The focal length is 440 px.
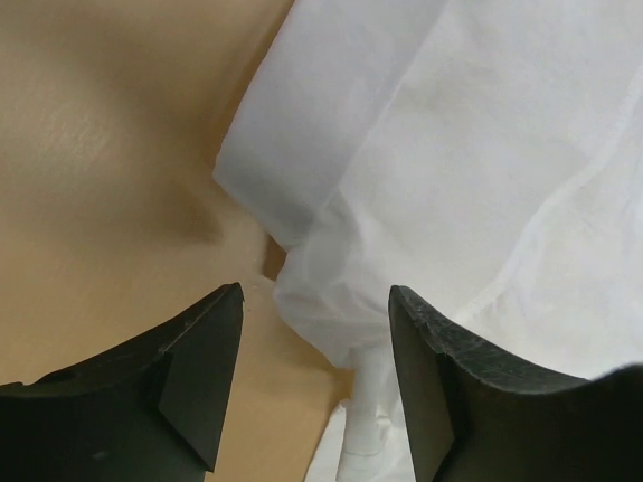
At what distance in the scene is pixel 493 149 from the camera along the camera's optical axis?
174 mm

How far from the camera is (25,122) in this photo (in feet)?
0.431

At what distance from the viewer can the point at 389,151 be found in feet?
0.532

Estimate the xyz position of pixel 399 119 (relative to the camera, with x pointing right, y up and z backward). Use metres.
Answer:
(0.028, 0.044, -0.158)

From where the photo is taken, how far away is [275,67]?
0.456ft

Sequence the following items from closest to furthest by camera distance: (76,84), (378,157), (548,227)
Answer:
(76,84)
(378,157)
(548,227)

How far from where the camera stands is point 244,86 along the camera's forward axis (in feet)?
0.474

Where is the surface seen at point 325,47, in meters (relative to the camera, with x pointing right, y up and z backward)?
(0.001, 0.062, -0.140)

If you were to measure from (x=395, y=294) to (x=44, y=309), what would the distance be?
0.125m

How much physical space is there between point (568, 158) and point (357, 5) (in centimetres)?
11.4

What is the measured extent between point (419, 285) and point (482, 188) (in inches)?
1.95

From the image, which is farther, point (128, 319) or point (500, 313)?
point (500, 313)

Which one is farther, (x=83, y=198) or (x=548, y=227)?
(x=548, y=227)

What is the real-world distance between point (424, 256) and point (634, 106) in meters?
0.112

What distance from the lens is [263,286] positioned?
18.0 centimetres

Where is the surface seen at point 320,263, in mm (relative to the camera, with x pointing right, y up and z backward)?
(0, -9, -172)

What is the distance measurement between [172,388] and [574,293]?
21.2 cm

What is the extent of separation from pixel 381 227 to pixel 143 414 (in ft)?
0.392

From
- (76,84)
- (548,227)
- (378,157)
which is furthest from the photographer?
(548,227)

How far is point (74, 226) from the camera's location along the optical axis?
0.149 m

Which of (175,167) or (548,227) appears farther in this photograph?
(548,227)

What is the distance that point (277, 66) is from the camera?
0.456ft

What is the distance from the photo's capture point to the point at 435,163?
17.0cm
